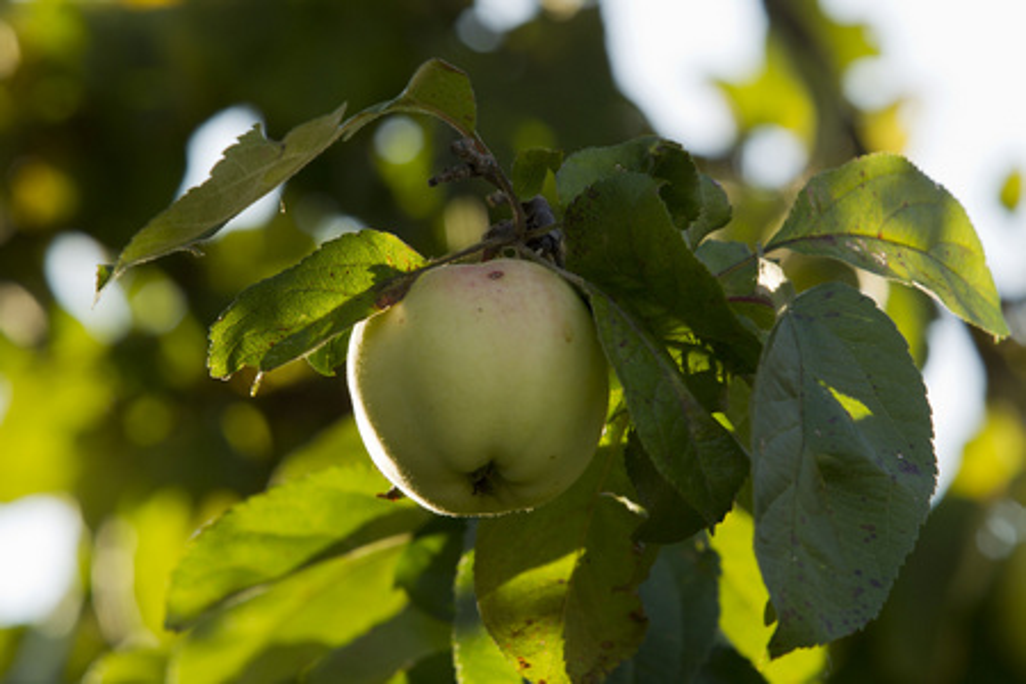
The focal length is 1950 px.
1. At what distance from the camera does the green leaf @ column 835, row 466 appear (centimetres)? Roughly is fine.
50 centimetres
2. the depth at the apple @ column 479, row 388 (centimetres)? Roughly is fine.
50 centimetres
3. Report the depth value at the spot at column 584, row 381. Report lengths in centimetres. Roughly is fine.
51 centimetres
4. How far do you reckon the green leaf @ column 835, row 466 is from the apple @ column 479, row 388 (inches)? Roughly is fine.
4 inches
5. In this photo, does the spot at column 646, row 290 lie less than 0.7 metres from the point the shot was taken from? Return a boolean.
true
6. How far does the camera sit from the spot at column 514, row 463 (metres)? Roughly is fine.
0.51 metres
